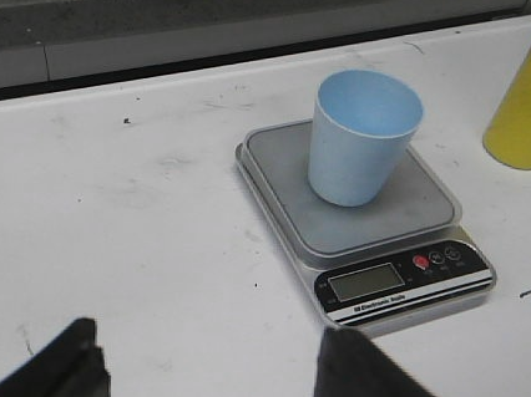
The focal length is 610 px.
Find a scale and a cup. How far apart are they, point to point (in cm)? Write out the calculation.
Scale: pixel (390, 264), depth ≈ 46.1 cm
Cup: pixel (368, 112), depth ≈ 46.0 cm
Offset across the image ≈ 11.6 cm
Depth offset = 46.1 - 46.0 = 0.1 cm
Total distance = √(offset across the image² + depth offset²) = √(11.6² + 0.1²) = 11.6 cm
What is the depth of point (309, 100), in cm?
62.4
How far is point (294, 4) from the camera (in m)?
0.620
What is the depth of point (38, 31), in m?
0.540
